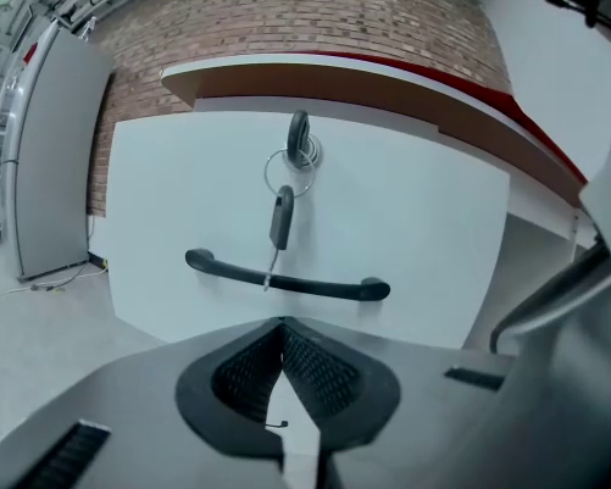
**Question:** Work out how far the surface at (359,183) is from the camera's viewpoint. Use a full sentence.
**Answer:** The camera is separated from the surface at (359,183) by 111 mm.

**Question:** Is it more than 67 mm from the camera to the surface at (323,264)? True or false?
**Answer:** true

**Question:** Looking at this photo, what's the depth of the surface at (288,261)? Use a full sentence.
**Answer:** The surface at (288,261) has a depth from the camera of 116 mm.

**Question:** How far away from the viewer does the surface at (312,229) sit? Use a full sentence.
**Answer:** Relative to the camera, the surface at (312,229) sits at a depth of 114 mm.

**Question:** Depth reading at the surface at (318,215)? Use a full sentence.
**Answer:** The surface at (318,215) sits 113 mm from the camera.

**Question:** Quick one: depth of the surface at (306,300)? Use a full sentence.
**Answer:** The camera sees the surface at (306,300) at a depth of 119 mm.

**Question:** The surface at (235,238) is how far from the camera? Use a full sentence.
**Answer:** The scene depth at the surface at (235,238) is 111 mm.

